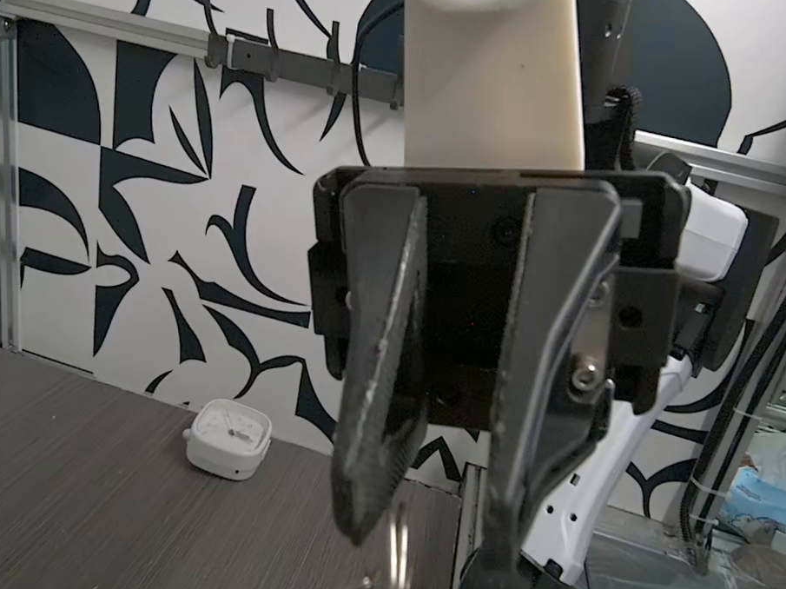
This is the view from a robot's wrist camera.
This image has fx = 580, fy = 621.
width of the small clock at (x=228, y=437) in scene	3.8 in.
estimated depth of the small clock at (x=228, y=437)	27.6 in.
